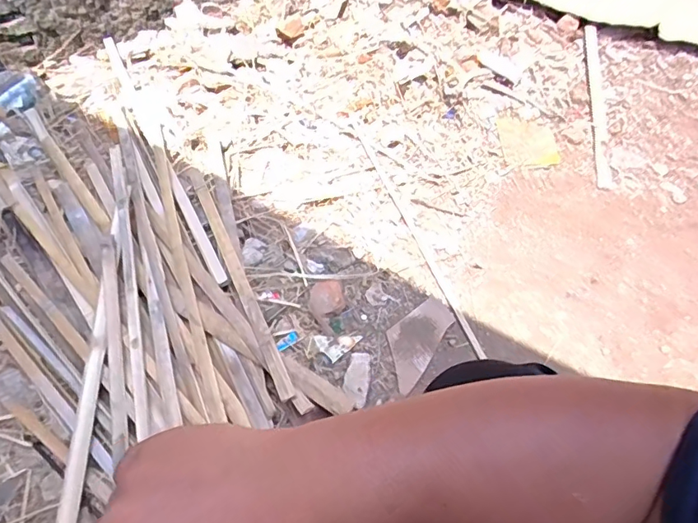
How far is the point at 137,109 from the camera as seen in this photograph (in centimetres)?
118.4

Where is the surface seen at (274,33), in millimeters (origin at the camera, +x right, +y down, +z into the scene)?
(-202, -618, 1386)

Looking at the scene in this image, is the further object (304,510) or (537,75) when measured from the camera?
(537,75)

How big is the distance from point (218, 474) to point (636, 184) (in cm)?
109.6

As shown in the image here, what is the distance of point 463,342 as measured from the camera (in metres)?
0.88

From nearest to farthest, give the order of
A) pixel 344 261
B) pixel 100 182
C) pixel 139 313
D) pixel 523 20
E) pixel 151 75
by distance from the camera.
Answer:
pixel 139 313
pixel 344 261
pixel 100 182
pixel 151 75
pixel 523 20

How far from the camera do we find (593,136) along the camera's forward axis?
3.853 ft

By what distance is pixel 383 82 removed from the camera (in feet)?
4.04

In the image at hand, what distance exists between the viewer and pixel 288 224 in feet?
3.27

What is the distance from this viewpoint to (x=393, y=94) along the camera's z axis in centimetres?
121.4

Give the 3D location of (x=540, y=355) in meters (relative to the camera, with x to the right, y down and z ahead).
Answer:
(0.325, 0.160, 0.869)

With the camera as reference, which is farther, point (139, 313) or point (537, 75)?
point (537, 75)

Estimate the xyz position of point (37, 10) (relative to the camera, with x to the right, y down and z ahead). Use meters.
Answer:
(-0.747, -0.603, 1.227)

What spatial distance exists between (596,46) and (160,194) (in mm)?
1204

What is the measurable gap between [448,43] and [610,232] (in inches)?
26.08

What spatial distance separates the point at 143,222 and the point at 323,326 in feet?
1.24

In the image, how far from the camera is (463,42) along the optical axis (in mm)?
1353

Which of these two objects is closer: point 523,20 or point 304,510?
point 304,510

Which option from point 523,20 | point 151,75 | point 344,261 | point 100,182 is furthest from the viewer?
point 523,20

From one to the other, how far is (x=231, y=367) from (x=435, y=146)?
670 millimetres

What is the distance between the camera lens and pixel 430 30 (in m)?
1.40

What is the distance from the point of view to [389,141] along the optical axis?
3.747 feet

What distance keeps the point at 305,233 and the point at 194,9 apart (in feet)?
2.70
